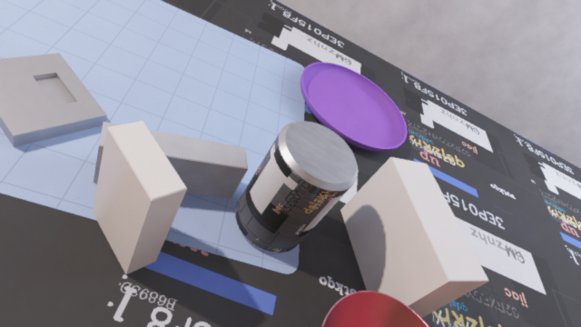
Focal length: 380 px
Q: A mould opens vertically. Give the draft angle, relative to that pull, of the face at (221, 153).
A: approximately 90 degrees
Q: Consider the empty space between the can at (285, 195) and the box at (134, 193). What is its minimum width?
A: approximately 8.0cm
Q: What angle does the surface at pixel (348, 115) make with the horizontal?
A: approximately 0 degrees
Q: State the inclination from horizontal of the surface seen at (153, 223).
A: approximately 90 degrees
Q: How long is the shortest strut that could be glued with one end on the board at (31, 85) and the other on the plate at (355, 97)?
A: approximately 25.6cm
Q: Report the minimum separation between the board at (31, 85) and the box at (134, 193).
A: approximately 8.3cm
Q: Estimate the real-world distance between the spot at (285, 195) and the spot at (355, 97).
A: approximately 35.6cm
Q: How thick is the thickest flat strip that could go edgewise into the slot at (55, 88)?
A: approximately 2.0cm
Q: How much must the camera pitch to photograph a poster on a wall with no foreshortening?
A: approximately 41 degrees
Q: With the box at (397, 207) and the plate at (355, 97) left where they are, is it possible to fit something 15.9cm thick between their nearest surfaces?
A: no
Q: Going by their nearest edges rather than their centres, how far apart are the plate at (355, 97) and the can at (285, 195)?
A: approximately 14.1cm
